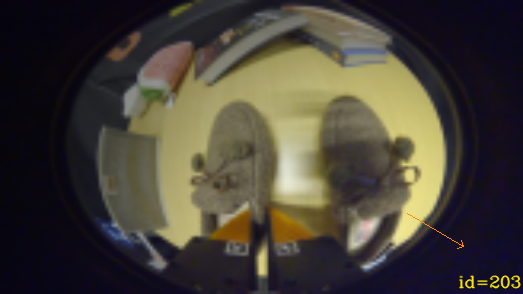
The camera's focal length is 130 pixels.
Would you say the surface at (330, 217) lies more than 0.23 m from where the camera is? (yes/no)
No
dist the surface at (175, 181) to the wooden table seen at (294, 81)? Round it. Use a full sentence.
The wooden table seen at (294, 81) lies at a distance from the surface at (175, 181) of about 0.31 m.
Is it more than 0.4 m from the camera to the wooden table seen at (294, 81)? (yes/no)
No
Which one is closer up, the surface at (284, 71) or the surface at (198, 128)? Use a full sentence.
Measured from the camera, the closer of the surface at (284, 71) and the surface at (198, 128) is the surface at (284, 71).
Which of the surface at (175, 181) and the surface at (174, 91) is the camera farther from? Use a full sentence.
Between the surface at (175, 181) and the surface at (174, 91), the more distant from the lens is the surface at (174, 91).
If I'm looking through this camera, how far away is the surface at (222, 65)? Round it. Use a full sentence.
The picture puts the surface at (222, 65) at a depth of 0.19 m.
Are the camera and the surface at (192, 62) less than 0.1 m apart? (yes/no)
No
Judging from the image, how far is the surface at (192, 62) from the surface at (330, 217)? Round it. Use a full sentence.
The estimated distance from the surface at (330, 217) to the surface at (192, 62) is 0.59 m.
